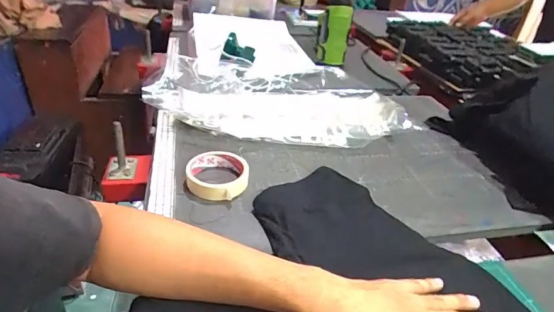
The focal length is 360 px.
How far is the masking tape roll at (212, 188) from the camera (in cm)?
53.7
